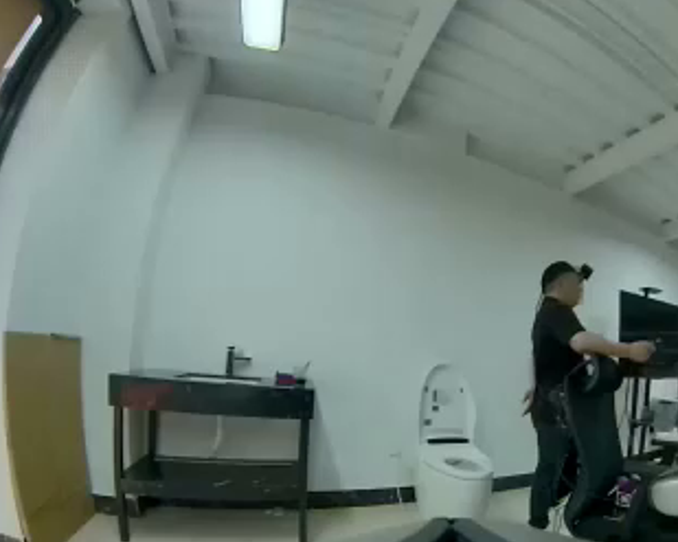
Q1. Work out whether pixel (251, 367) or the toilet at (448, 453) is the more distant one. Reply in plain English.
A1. Farther: pixel (251, 367)

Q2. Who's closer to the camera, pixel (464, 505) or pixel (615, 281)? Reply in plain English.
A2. Pixel (464, 505), by the look of it.

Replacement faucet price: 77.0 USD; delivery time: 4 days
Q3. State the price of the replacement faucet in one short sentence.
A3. The replacement faucet costs 77.0 USD.

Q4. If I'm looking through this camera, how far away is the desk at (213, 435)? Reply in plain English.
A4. The depth is 1.91 m.

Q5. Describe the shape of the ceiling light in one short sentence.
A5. The ceiling light is a long rectangle.

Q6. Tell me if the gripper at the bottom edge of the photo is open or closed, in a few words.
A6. It looks closed.

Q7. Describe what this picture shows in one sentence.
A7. A room with white walls holds a black sink stand with a faucet, a white toilet with its lid up, and a person in dark clothes and a cap reaching out an arm near a dark screen on the right.

